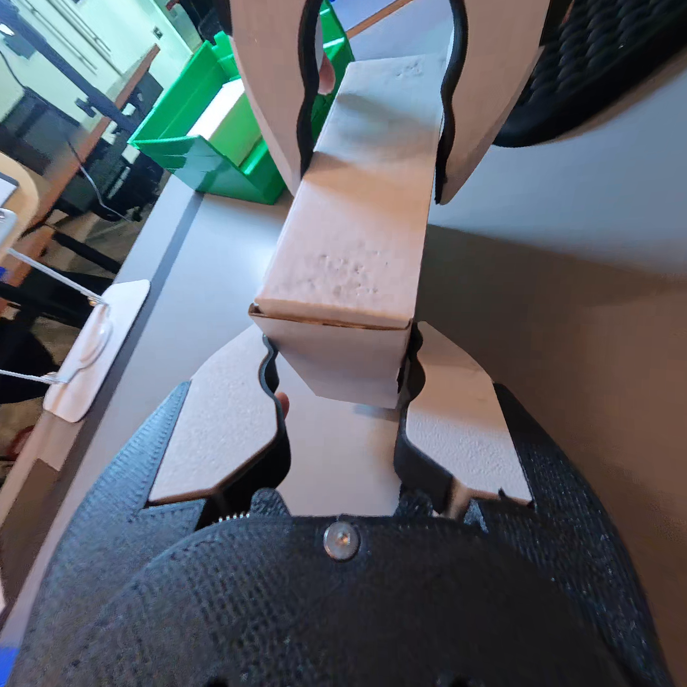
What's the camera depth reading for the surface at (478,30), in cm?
8.4 centimeters
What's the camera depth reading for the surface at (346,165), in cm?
11.3 centimeters
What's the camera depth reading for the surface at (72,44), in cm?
354.8 centimeters
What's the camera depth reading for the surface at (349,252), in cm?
9.5 centimeters
